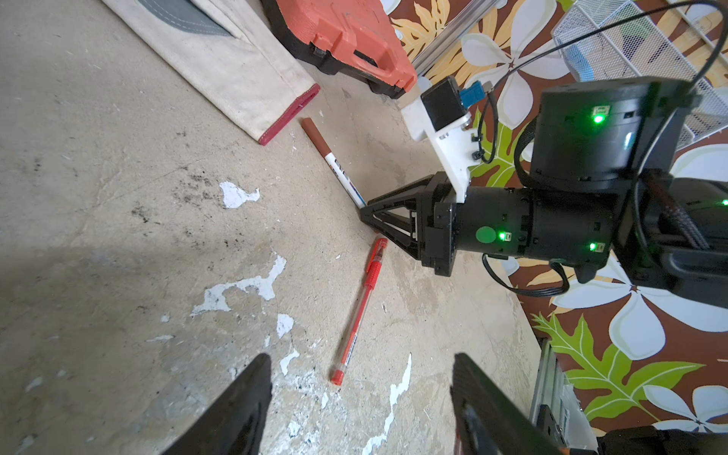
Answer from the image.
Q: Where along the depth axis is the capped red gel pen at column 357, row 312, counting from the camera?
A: The camera is 23.0 centimeters from the capped red gel pen at column 357, row 312.
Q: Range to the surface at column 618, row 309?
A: Around 51.1 centimeters.
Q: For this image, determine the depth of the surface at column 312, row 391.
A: Depth: 17.9 centimeters.
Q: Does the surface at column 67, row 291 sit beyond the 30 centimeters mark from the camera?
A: Nope
